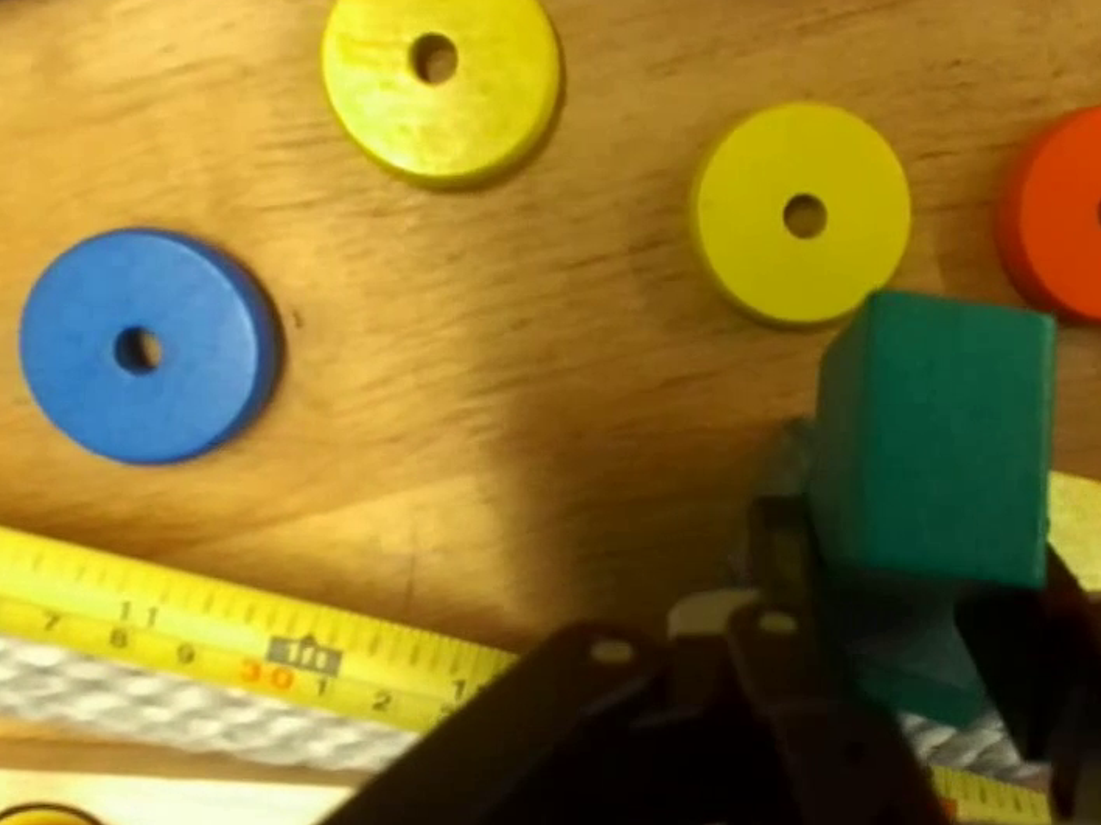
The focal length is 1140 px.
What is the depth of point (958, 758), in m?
0.196
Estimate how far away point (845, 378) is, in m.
0.150
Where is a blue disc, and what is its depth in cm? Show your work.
Position in the image: (150, 322)
Endpoints: (20, 346), (280, 346)
Apparent size = 280 - 20 = 260 px
Actual size ~ 3.9 cm
Depth = focal length * actual size / apparent size = 1140 * 3.9 / 260 = 17.1 cm
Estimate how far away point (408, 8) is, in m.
0.176
